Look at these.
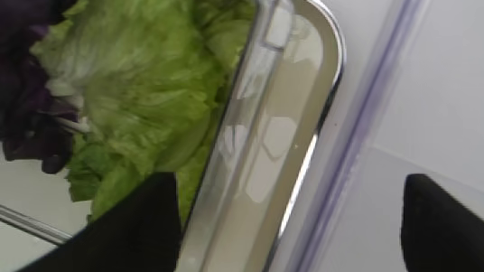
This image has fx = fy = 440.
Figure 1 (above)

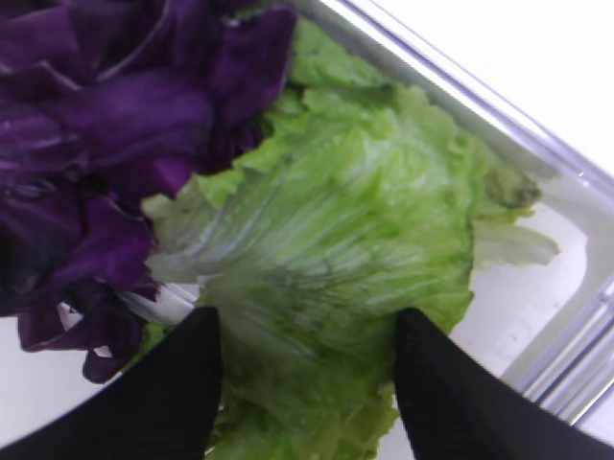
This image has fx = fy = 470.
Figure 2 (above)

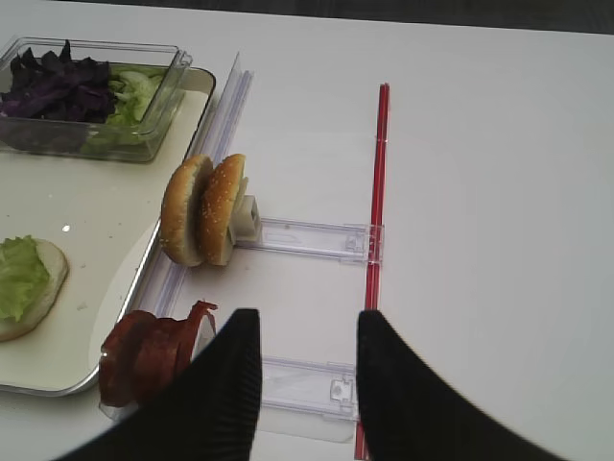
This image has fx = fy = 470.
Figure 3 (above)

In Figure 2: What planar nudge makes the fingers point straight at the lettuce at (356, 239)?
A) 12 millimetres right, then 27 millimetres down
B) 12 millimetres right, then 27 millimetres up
B)

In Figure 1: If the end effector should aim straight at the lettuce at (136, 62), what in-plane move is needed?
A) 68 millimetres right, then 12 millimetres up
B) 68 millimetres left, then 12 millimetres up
B)

